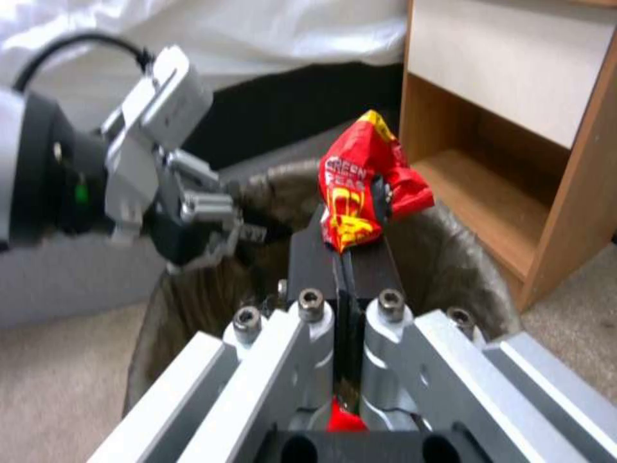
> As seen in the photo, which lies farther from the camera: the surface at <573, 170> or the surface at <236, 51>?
The surface at <236, 51>.
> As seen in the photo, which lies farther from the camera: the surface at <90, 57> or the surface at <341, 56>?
The surface at <341, 56>.
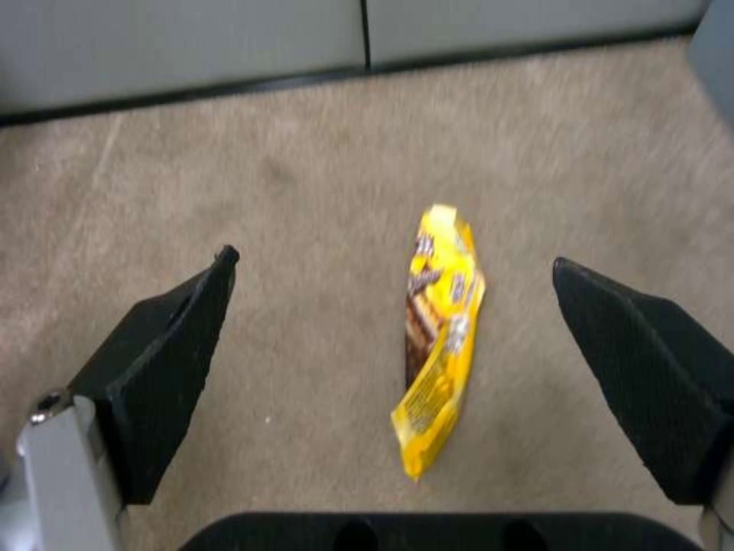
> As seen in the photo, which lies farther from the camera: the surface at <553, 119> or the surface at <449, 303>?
The surface at <553, 119>.
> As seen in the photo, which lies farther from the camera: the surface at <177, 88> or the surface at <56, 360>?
The surface at <177, 88>.
